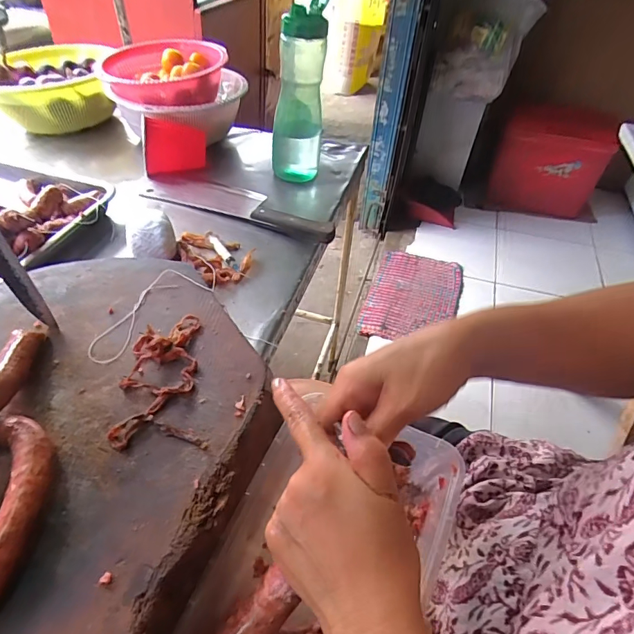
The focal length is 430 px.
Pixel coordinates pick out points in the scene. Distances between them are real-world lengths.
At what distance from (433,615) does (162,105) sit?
0.852 m

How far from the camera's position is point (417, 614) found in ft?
0.738

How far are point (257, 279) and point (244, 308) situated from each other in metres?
0.063

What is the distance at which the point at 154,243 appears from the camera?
587mm

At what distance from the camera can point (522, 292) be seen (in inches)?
67.34

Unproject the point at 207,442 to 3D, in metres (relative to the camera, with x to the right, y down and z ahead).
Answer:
(-0.085, 0.098, 0.327)

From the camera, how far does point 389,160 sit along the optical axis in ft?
5.787

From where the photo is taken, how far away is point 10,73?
0.867 meters

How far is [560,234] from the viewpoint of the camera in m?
1.956

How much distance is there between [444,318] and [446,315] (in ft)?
0.056

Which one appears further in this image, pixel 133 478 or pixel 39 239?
pixel 39 239

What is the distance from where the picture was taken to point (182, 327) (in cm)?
40.9

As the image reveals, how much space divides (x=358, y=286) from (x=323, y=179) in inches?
38.14

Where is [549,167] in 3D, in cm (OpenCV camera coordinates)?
(98.3, -63.1, 191.2)

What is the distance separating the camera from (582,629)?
0.689 feet

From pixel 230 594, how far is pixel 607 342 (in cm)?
35.1

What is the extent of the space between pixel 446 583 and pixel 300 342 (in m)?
1.190

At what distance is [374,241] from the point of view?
6.477 ft

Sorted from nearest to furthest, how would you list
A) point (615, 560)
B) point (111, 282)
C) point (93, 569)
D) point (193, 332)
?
point (615, 560), point (93, 569), point (193, 332), point (111, 282)

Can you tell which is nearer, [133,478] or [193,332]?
[133,478]

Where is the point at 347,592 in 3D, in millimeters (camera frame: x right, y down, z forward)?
(16, 152, 231)

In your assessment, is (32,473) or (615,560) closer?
(615,560)

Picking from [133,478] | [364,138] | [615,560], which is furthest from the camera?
[364,138]
